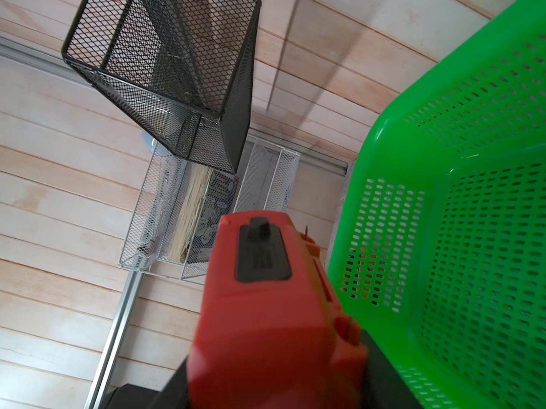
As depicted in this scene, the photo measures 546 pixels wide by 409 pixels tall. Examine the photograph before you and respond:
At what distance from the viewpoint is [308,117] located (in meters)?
0.527

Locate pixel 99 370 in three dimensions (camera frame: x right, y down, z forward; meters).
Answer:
(-0.392, 0.353, 0.614)

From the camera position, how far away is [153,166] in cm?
53.4

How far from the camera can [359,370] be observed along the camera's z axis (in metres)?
0.068

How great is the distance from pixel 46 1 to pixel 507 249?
26.39 inches

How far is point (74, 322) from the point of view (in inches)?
24.93

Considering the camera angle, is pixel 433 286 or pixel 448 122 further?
pixel 433 286

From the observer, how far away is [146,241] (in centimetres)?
53.4

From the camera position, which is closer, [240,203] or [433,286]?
[433,286]

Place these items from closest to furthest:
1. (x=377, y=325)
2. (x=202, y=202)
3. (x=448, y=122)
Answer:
(x=448, y=122) < (x=377, y=325) < (x=202, y=202)

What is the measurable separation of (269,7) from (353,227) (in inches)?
10.52

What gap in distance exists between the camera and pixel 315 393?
0.064 metres

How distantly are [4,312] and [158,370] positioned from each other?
36.3cm

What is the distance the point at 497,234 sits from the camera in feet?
0.689

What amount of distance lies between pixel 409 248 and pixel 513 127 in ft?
0.484

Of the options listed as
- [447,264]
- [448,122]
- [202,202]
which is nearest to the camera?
[448,122]

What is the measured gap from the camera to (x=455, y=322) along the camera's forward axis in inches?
8.96

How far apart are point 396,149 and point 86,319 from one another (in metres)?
0.744

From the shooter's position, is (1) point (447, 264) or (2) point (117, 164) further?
(2) point (117, 164)

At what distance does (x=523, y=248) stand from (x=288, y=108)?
1.398 feet

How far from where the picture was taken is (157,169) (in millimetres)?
539

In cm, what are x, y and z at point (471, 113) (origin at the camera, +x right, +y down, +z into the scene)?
(16.5, -7.1, 20.4)

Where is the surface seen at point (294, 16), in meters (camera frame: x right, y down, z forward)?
(0.028, -0.218, 0.315)
